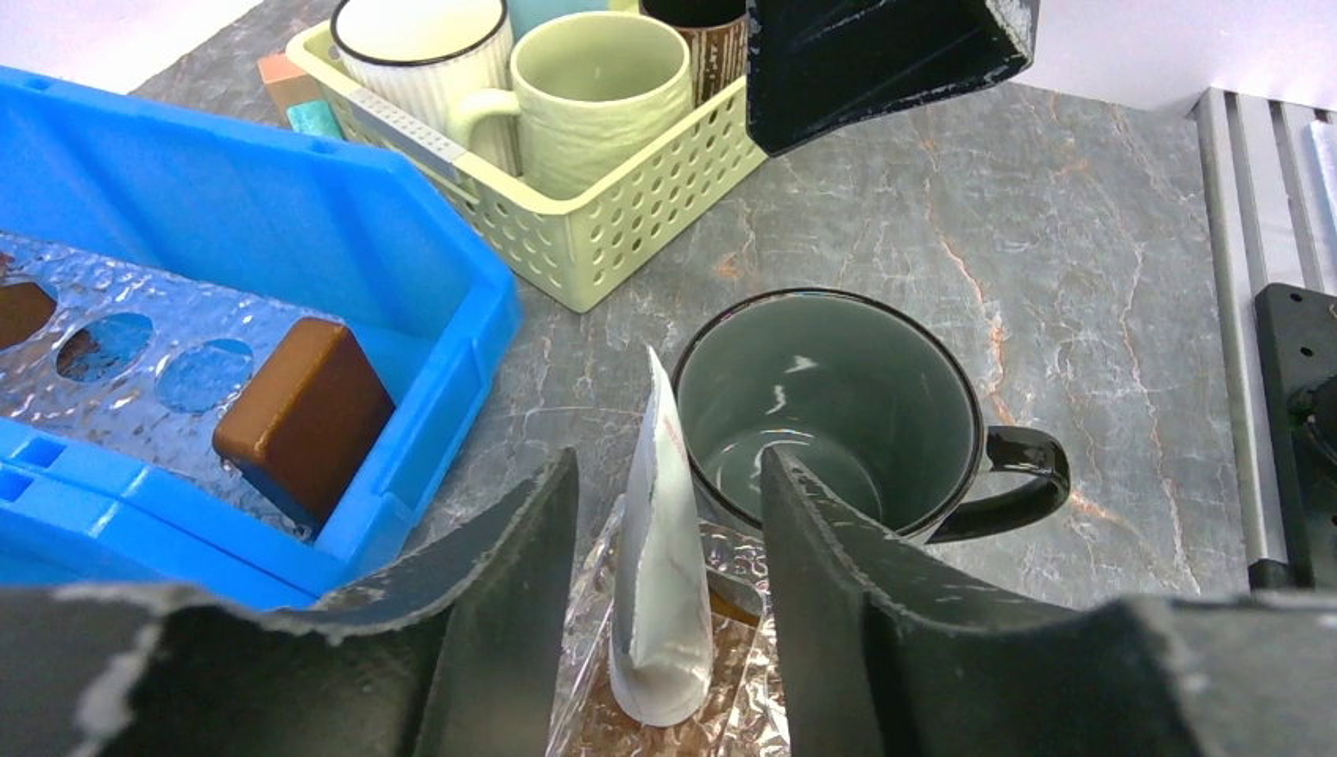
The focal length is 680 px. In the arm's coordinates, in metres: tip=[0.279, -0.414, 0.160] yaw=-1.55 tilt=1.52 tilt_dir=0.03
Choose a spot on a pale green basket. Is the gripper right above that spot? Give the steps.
Pale green basket: pixel (577, 243)
Where the gripper would land: (677, 651)
Error right in the image ≈ -0.045 m
Error up in the image ≈ 0.163 m
Image right, in the arm's axes = (cos(yaw), sin(yaw)) = (cos(-1.55), sin(-1.55)) = (0.021, -1.000)
Image up, in the arm's axes = (-sin(yaw), cos(yaw)) = (1.000, 0.021)
Move = error right · image right + error up · image up = -0.045 · (0.021, -1.000) + 0.163 · (1.000, 0.021) = (0.162, 0.048) m
Target = tip + move = (0.279, -0.414) + (0.162, 0.048) = (0.441, -0.366) m
Length of the move = √(0.162² + 0.048²) = 0.169 m
Lined up (within 0.02 m)? 0.169 ≥ 0.02, so no
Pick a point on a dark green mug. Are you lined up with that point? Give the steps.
Dark green mug: pixel (814, 371)
Where the gripper would land: (677, 651)
Error right in the image ≈ 0.051 m
Error up in the image ≈ 0.074 m
Image right, in the arm's axes = (cos(yaw), sin(yaw)) = (cos(-1.55), sin(-1.55)) = (0.021, -1.000)
Image up, in the arm's axes = (-sin(yaw), cos(yaw)) = (1.000, 0.021)
Move = error right · image right + error up · image up = 0.051 · (0.021, -1.000) + 0.074 · (1.000, 0.021) = (0.075, -0.049) m
Target = tip + move = (0.279, -0.414) + (0.075, -0.049) = (0.354, -0.463) m
Length of the move = √(0.075² + (-0.049)²) = 0.090 m
Lined up (within 0.02 m)? 0.090 ≥ 0.02, so no
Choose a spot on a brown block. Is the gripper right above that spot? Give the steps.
Brown block: pixel (303, 421)
Where the gripper would land: (677, 651)
Error right in the image ≈ -0.132 m
Error up in the image ≈ 0.059 m
Image right, in the arm's axes = (cos(yaw), sin(yaw)) = (cos(-1.55), sin(-1.55)) = (0.021, -1.000)
Image up, in the arm's axes = (-sin(yaw), cos(yaw)) = (1.000, 0.021)
Move = error right · image right + error up · image up = -0.132 · (0.021, -1.000) + 0.059 · (1.000, 0.021) = (0.056, 0.133) m
Target = tip + move = (0.279, -0.414) + (0.056, 0.133) = (0.335, -0.281) m
Length of the move = √(0.056² + 0.133²) = 0.144 m
Lined up (within 0.02 m)? 0.144 ≥ 0.02, so no
